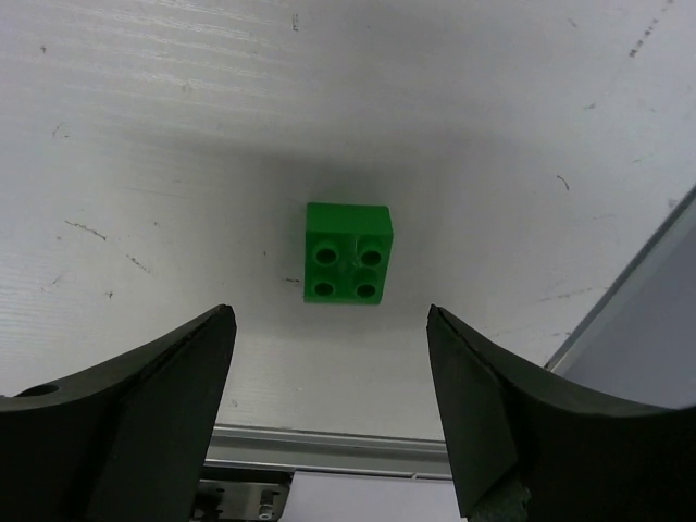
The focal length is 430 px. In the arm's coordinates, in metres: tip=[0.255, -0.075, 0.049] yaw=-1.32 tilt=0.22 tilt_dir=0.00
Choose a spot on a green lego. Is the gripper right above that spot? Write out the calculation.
Green lego: at (349, 238)
Spot straight below the gripper: (329, 281)
Offset right in the image ~ 0.007 m
Offset up in the image ~ 0.019 m
Image right, in the arm's axes = (cos(yaw), sin(yaw)) = (cos(-1.32), sin(-1.32)) = (0.248, -0.969)
Image up, in the arm's axes = (-sin(yaw), cos(yaw)) = (0.969, 0.248)
Move = offset right * image right + offset up * image up = 0.007 * (0.248, -0.969) + 0.019 * (0.969, 0.248) = (0.020, -0.002) m
New position = tip + move = (0.255, -0.075) + (0.020, -0.002) = (0.275, -0.077) m
Distance to move = sqrt(0.020**2 + (-0.002)**2) = 0.02010 m
Lined up (within 0.02 m)? 0.02010 >= 0.02, so no
